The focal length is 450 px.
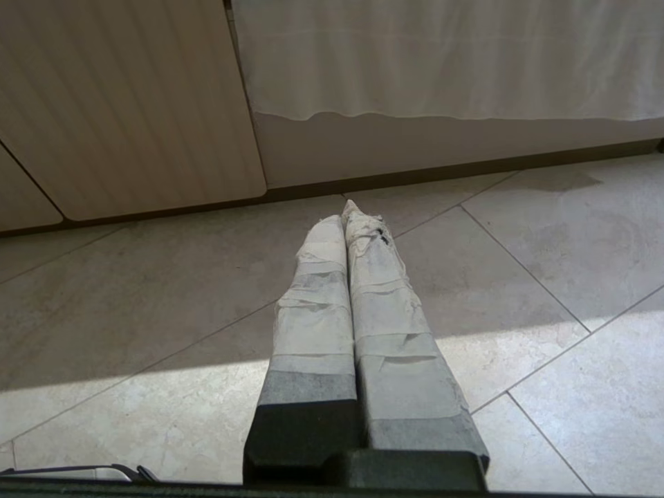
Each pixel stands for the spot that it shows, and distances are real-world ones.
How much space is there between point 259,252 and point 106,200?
32.8cm

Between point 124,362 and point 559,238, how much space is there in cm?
86.2

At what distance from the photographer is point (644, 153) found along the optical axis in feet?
3.339

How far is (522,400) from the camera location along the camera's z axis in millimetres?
724

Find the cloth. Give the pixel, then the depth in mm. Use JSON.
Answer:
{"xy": [472, 61], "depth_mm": 736}

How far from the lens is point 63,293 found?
867mm

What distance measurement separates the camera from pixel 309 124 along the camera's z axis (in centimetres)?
80.8

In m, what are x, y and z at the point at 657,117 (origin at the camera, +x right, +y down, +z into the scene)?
(0.634, -0.257, 0.896)

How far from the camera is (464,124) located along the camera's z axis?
86.2 centimetres

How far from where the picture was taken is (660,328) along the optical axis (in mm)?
789

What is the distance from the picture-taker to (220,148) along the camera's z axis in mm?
801

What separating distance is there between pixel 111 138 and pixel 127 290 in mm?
299

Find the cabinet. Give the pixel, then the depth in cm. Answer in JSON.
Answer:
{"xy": [71, 104], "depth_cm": 68.6}

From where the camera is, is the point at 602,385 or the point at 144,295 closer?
the point at 602,385

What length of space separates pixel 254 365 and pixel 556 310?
1.785ft

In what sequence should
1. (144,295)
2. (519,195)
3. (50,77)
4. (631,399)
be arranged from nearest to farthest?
1. (50,77)
2. (631,399)
3. (144,295)
4. (519,195)

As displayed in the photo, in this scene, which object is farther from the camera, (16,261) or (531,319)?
(16,261)

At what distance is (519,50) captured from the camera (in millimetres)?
729

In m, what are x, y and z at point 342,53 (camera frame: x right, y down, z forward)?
(0.016, -0.307, 0.702)
